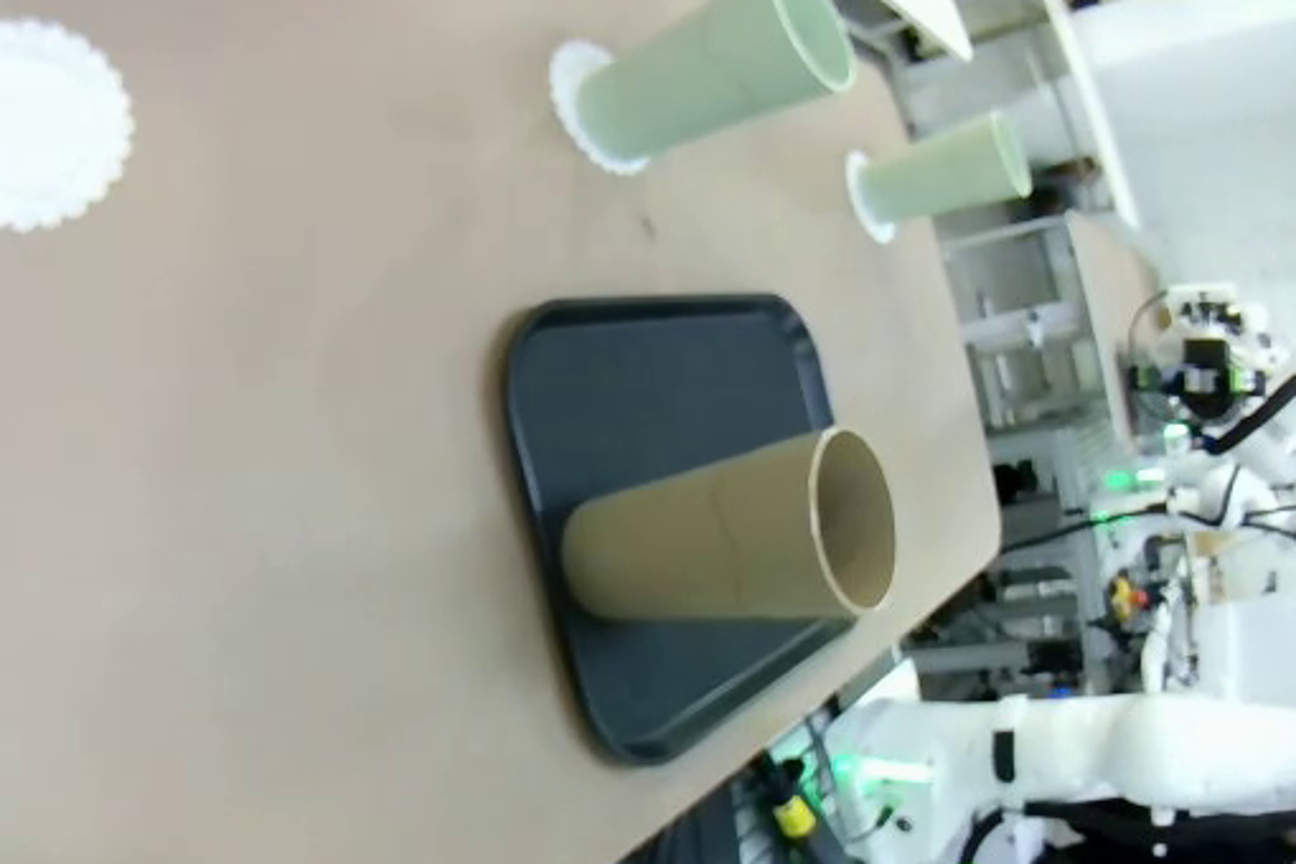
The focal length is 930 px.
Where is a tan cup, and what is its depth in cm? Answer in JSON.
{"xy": [778, 532], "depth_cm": 38.5}
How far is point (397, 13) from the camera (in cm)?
43.3
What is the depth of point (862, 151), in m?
0.884
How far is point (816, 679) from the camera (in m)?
0.672
